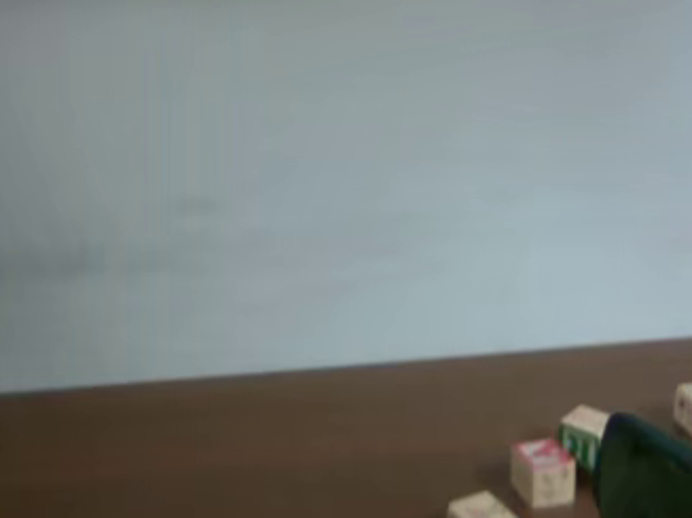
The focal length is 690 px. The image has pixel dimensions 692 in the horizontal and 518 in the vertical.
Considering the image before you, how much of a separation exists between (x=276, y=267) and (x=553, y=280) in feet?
0.867

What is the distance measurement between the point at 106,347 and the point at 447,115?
1.262 feet

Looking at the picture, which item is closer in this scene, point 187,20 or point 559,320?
point 187,20

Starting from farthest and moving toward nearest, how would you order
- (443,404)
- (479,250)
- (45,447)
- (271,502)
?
(479,250) > (443,404) > (45,447) > (271,502)

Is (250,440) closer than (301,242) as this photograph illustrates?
Yes

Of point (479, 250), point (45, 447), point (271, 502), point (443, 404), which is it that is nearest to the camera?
point (271, 502)

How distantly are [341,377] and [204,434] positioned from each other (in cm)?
14.7

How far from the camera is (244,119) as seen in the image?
1.951ft

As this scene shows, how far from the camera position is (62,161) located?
58.4cm

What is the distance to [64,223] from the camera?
60.1cm

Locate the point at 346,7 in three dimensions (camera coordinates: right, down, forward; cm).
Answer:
(-0.1, -21.5, 57.7)

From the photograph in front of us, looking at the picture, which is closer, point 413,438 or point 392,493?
point 392,493

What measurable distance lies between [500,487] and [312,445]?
0.144 metres

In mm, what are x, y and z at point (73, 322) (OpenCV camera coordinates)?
(-260, 61, 631)

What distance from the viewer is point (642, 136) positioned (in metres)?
0.649

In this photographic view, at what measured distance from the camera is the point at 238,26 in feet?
1.867

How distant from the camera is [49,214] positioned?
1.957ft

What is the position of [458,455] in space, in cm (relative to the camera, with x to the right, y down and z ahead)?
(8.2, 14.7, 53.9)

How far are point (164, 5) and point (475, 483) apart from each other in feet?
1.465

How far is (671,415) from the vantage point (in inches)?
23.10

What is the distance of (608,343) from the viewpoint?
0.713 m

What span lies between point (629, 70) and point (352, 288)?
1.029ft

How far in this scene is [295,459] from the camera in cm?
53.7
